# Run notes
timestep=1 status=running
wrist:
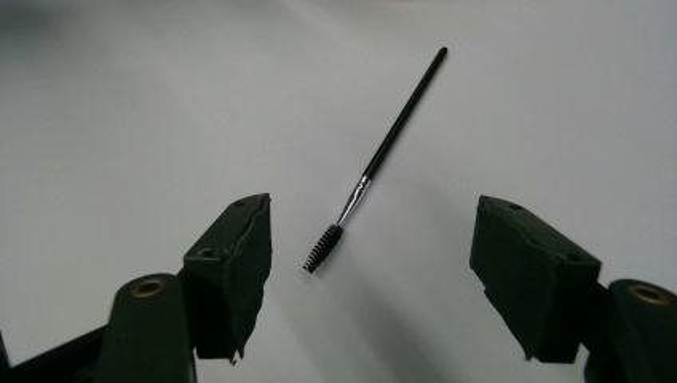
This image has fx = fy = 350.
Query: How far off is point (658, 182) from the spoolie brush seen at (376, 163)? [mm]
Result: 136 millimetres
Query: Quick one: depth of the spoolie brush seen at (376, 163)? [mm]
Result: 183 millimetres
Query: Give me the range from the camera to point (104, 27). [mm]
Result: 281 millimetres
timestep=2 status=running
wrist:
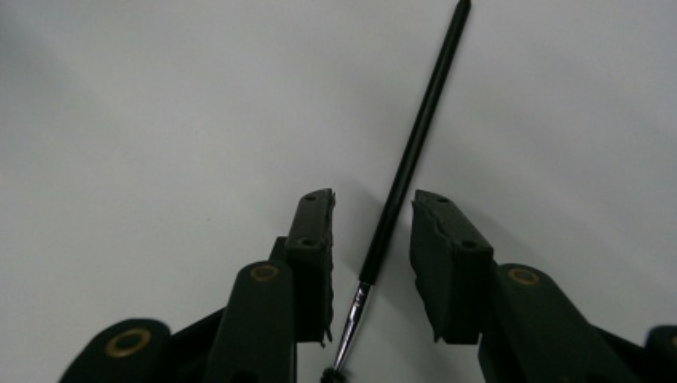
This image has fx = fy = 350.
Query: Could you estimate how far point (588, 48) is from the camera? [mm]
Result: 129 millimetres
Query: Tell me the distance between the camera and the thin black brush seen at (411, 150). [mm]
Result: 127 millimetres
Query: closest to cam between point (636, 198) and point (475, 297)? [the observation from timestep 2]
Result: point (475, 297)
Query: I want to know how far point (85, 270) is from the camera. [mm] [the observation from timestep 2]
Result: 134 millimetres
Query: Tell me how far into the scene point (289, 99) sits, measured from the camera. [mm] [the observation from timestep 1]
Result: 218 millimetres
